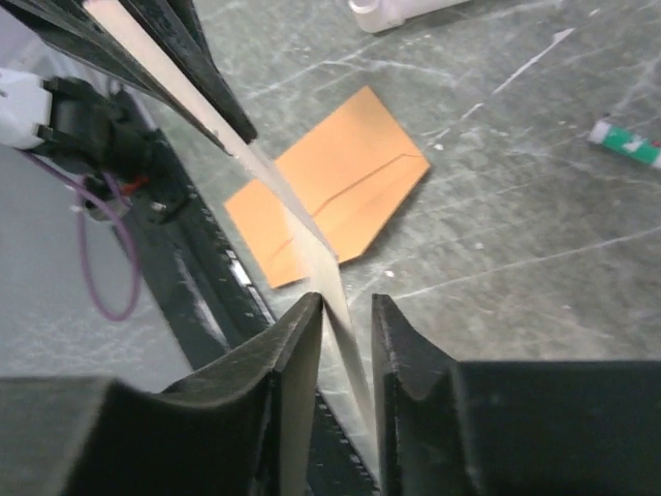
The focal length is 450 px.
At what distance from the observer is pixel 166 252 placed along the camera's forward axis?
0.57 metres

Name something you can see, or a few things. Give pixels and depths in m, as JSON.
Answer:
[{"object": "green-and-white glue stick", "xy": [638, 147], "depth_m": 0.379}, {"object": "letter", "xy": [357, 165], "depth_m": 0.493}]

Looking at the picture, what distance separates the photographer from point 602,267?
395 mm

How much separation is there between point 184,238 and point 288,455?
498 millimetres

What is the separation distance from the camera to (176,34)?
124 millimetres

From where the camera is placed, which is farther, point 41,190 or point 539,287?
point 41,190

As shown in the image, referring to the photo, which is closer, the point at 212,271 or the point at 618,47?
the point at 618,47

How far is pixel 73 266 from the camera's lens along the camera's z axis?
24.45 inches

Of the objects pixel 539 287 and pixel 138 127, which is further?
pixel 138 127

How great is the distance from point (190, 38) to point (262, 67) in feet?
1.51

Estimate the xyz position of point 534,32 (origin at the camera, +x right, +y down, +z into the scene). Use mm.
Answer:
(210, -222, 443)

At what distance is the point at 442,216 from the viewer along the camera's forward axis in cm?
45.4

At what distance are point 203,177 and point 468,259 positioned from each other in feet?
1.10

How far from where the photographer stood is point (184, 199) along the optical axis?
1.856 feet

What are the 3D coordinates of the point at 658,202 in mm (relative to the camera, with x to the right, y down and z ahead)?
(299, -42, 384)

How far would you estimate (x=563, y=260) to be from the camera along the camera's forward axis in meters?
0.41

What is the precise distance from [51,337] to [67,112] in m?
0.32

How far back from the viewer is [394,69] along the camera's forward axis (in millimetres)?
493
